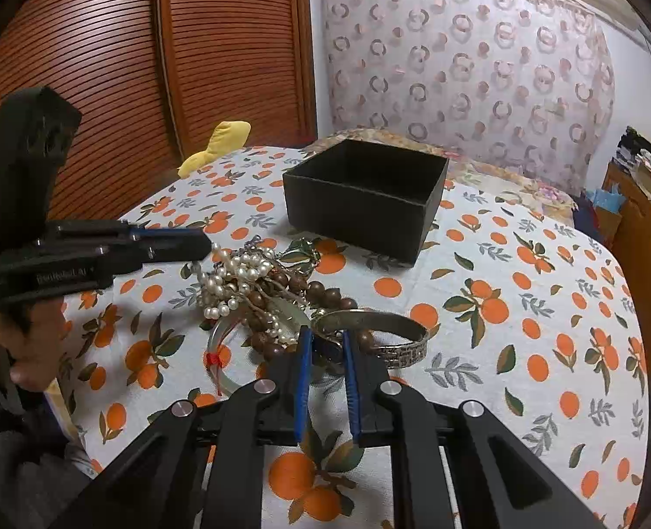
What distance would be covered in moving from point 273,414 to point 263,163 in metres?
0.413

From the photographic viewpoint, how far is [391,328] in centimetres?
15.8

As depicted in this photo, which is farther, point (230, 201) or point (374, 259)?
point (230, 201)

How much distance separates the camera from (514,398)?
12.2 cm

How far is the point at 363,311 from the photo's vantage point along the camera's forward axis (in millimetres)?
160

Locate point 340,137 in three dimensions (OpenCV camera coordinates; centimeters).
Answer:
(7.7, -65.2, 127.1)

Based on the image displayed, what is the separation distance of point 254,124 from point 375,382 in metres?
1.176

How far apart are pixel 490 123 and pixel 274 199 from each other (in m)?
1.974

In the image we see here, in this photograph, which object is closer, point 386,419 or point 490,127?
point 386,419

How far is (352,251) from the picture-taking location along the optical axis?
9.22 inches

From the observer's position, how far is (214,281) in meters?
0.159

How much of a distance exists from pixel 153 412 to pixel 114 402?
0.038 metres

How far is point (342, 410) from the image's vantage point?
0.134 metres

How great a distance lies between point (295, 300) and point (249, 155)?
1.259 feet

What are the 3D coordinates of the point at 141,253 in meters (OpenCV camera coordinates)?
(-0.098, -0.006, 0.118)

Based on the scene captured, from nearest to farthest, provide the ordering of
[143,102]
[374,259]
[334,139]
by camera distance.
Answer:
[374,259], [143,102], [334,139]

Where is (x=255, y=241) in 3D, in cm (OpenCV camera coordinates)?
(-6.7, -2.2, 25.2)

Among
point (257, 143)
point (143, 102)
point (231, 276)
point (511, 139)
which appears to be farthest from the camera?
point (511, 139)

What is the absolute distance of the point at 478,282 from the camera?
197 mm

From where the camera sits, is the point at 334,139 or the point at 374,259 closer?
the point at 374,259

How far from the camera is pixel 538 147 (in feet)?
4.448

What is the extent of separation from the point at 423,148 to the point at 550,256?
1.237 m

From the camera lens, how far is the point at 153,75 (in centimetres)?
57.1
